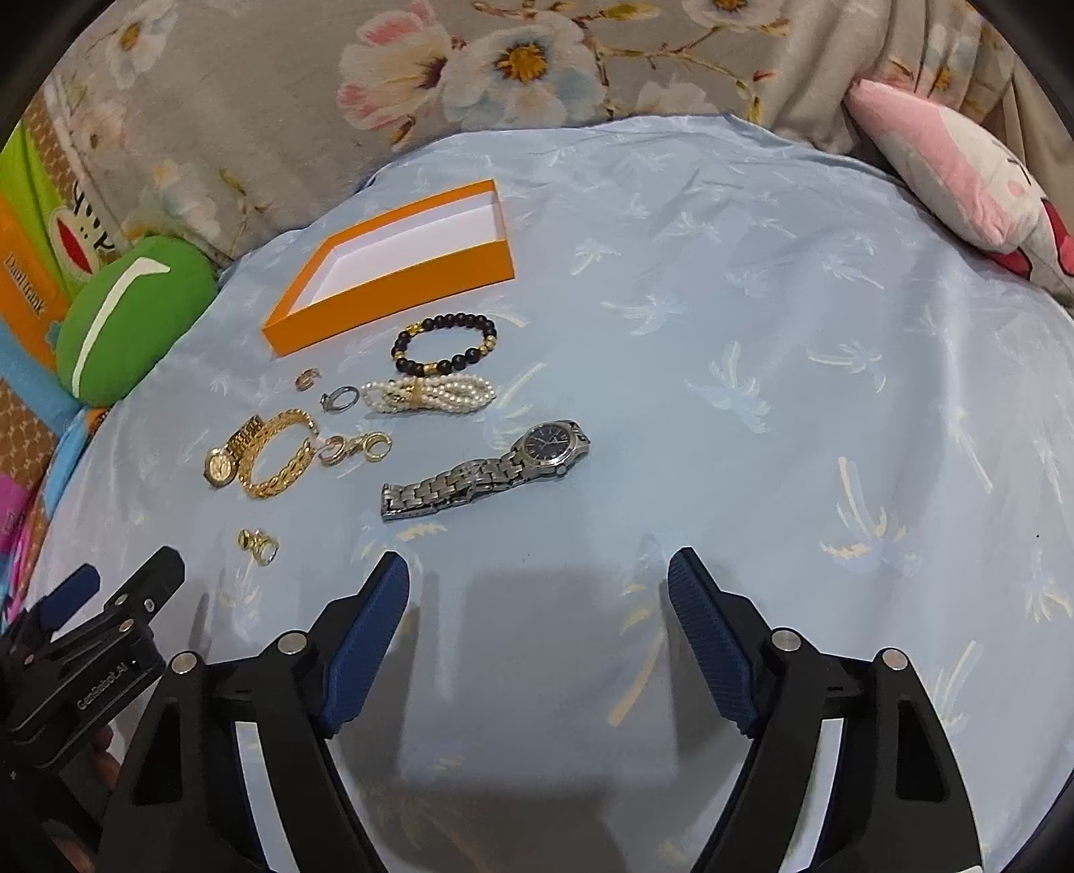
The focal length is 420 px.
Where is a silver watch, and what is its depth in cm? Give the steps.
Location: (550, 446)
Endpoints: (381, 499), (588, 438)
Size in the image = √((588 − 381)² + (499 − 438)²) = 216 px
Actual size ≈ 8.9 cm
Distance = focal length × actual size / size in the image = 420 × 8.9 / 216 = 17.3 cm
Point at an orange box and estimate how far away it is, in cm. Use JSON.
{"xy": [437, 246], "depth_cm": 35.4}
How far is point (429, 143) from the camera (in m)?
0.47
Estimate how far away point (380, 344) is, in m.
0.26
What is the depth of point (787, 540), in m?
0.12
